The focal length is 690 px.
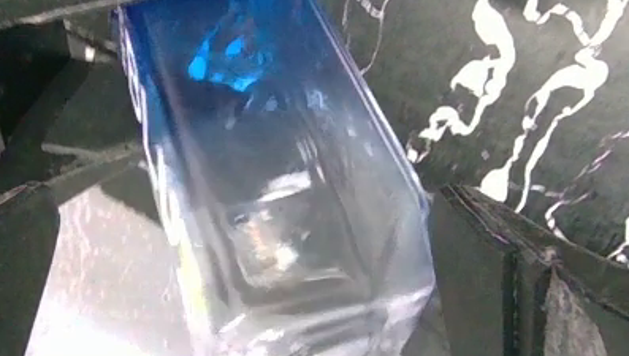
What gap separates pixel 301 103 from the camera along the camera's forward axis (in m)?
0.184

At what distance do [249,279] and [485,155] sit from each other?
23.0 centimetres

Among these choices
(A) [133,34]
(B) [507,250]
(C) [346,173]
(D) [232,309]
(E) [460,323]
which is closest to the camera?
(B) [507,250]

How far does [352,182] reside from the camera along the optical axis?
171mm

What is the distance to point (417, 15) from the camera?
1.091 feet

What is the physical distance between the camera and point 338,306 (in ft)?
0.510

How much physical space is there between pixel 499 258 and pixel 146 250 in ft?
1.480

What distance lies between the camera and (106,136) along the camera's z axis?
0.244 m

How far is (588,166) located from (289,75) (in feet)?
0.668

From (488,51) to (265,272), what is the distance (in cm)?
21.1

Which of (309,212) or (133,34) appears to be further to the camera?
(133,34)

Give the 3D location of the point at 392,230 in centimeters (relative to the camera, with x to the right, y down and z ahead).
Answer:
(1.8, 1.2, 16.6)

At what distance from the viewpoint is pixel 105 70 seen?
0.265m

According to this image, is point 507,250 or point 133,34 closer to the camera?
point 507,250

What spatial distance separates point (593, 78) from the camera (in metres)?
0.312

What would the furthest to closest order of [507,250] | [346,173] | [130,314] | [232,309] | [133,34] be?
1. [130,314]
2. [133,34]
3. [346,173]
4. [232,309]
5. [507,250]

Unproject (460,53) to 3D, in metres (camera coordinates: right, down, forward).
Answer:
(0.070, -0.061, 0.334)

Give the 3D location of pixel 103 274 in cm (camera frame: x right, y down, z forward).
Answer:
(-17.6, 8.0, 57.2)

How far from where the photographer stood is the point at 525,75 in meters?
0.325

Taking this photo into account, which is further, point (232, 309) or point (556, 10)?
point (556, 10)

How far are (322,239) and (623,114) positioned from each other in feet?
0.690

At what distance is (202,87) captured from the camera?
183mm

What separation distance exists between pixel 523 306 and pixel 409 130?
275 millimetres
